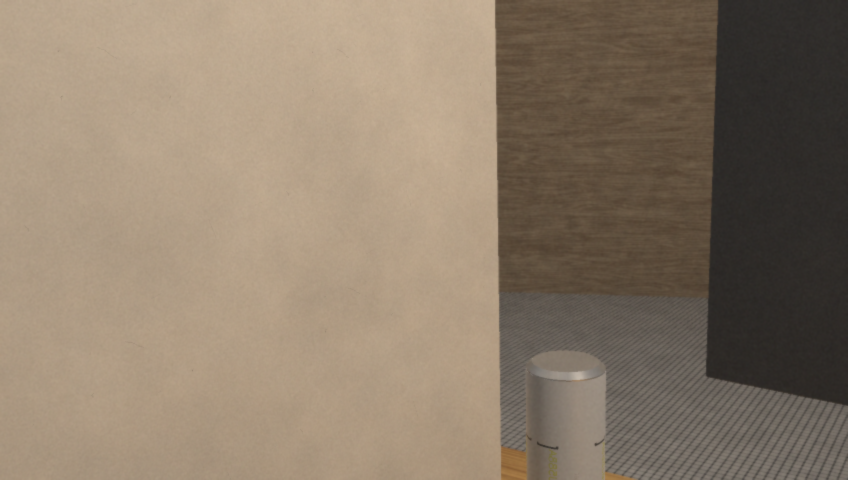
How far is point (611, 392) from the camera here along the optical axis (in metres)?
2.59

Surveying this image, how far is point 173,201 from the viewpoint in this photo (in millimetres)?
278

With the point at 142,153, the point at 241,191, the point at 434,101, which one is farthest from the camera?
the point at 434,101

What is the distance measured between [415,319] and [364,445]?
0.06 meters

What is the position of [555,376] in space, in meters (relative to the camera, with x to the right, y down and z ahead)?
(0.085, 0.088, 0.548)

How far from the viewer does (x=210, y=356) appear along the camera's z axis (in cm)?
29.4

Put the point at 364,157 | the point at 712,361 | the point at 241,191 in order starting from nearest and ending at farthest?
1. the point at 241,191
2. the point at 364,157
3. the point at 712,361

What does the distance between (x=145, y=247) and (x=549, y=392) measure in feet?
1.11

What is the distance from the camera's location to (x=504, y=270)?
3.84m

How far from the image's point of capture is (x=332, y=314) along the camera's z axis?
0.33 meters

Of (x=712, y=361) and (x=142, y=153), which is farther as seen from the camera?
(x=712, y=361)

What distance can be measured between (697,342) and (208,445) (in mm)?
2962

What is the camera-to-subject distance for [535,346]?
3058 millimetres

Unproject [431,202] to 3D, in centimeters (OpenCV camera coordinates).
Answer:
(0.3, -1.6, 36.2)

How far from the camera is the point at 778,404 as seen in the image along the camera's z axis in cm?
245.8

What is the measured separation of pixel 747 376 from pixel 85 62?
0.40 m

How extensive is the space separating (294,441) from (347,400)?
0.03 meters

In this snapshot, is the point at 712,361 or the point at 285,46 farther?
the point at 712,361

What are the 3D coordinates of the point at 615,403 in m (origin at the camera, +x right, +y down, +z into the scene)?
(0.563, 0.481, 2.502)

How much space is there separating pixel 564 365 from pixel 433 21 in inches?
11.27

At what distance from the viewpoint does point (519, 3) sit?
360.8cm

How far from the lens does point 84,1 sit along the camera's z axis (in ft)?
0.82

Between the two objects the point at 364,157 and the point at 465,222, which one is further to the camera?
the point at 465,222
